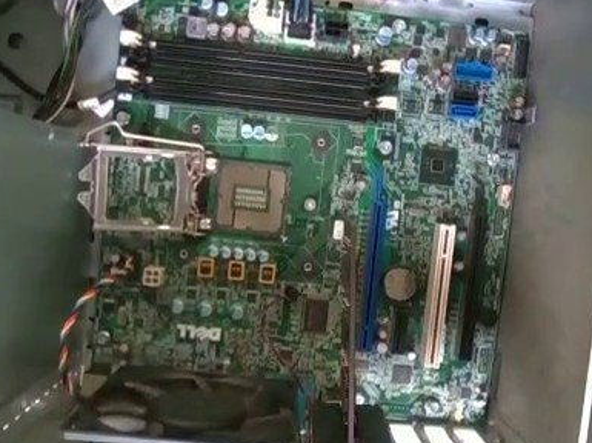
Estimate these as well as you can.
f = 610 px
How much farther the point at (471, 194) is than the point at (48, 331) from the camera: 5.6 centimeters.
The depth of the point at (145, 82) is 35.5 centimeters.
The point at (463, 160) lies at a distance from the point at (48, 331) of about 25.4 centimeters.
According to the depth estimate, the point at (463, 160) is 36.9 centimeters from the camera.
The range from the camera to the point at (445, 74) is 35.7 centimeters.
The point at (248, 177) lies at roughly 36.3 centimeters from the camera.
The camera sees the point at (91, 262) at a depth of 37.1 centimeters.
